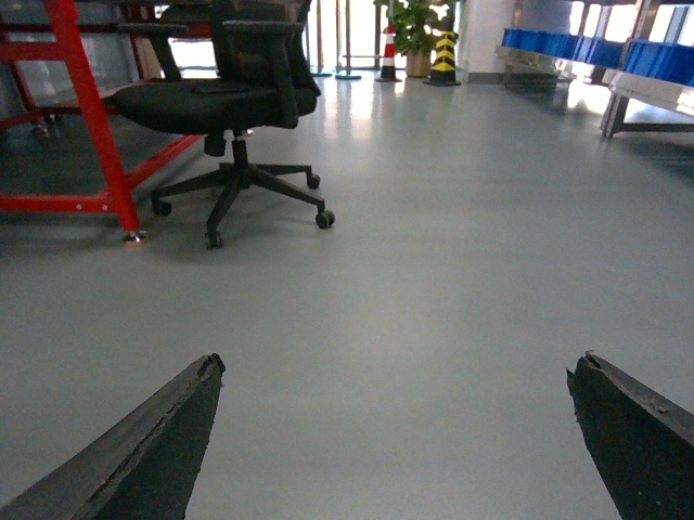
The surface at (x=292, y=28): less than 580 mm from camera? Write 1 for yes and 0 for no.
0
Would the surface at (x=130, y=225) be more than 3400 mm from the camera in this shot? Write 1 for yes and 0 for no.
0
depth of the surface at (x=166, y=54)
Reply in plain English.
Estimated at 1474 mm.
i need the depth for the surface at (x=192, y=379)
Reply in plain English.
Its depth is about 89 mm.
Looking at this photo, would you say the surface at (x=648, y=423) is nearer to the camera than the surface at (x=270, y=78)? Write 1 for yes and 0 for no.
1
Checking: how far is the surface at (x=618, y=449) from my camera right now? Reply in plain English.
About 83 mm from the camera.
